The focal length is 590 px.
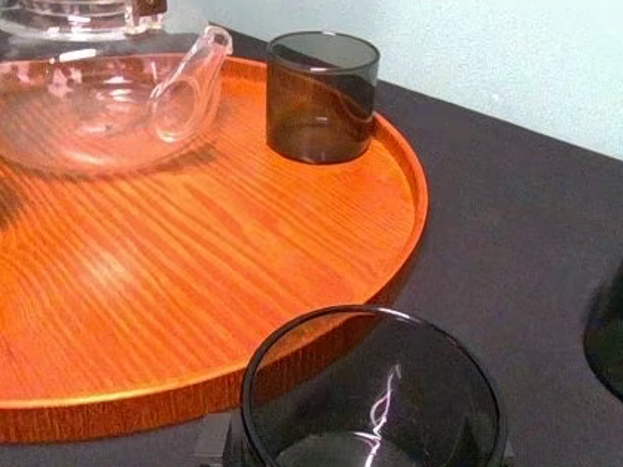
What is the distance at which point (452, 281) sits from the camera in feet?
0.907

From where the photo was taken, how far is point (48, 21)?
0.291 metres

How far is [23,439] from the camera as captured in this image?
0.620 ft

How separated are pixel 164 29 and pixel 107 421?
20.2cm

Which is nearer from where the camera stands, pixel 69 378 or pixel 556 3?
pixel 69 378

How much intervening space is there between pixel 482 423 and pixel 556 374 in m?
0.083

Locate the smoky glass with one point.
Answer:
(370, 430)

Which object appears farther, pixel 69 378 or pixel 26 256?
pixel 26 256

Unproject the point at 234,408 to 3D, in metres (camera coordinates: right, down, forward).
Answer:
(-0.027, 0.062, 0.207)

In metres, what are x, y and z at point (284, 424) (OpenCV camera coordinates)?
(-0.008, 0.060, 0.183)

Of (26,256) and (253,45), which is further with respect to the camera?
(253,45)

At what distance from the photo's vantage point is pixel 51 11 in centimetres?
29.2

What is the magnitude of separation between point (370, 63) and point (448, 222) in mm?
99

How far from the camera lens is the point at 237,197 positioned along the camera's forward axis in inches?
12.60

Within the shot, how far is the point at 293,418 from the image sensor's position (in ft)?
0.605

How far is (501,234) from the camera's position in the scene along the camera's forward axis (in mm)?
312

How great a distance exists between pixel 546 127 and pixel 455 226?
0.170 m

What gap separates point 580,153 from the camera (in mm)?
402
